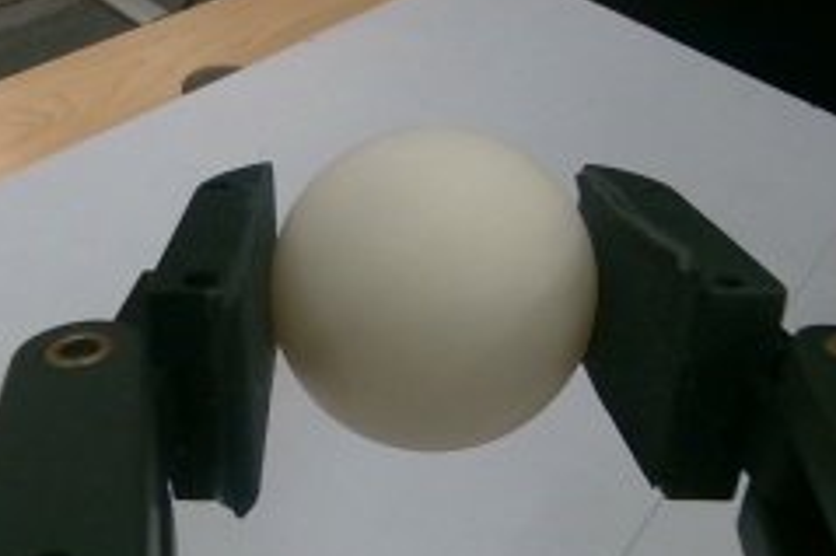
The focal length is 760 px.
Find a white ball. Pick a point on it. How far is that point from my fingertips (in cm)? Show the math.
Where the fingertips would meet: pixel (410, 260), depth ≈ 10.8 cm
White ball: pixel (431, 288), depth ≈ 9.6 cm
Forward = object depth − fingertip depth = 9.6 − 10.8 = -1.2 cm
Right of the fingertips ≈ 0.2 cm
Down from the fingertips ≈ 0.4 cm
Distance = √(forward² + right² + down²) = √((-1.2)² + 0.2² + 0.4²) = 1.3 cm
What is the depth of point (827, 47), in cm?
102.8
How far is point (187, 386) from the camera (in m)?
0.084
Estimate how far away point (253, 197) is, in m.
0.103
